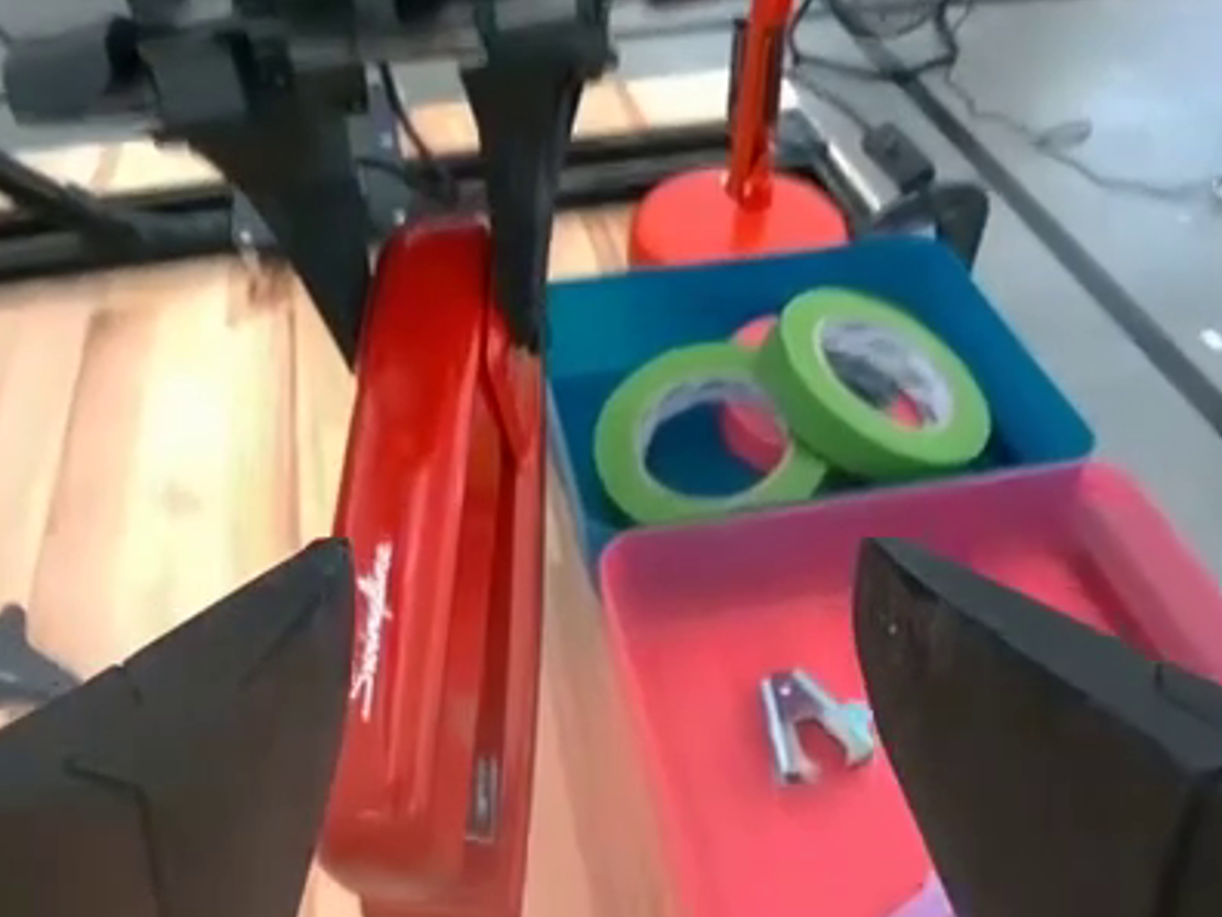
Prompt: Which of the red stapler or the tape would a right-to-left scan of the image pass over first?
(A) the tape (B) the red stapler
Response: A

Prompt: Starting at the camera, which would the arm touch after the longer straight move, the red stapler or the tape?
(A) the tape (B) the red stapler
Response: A

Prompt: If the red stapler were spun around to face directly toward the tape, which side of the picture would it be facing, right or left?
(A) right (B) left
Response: A

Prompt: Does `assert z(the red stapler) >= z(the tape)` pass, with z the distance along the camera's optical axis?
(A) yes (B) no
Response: B

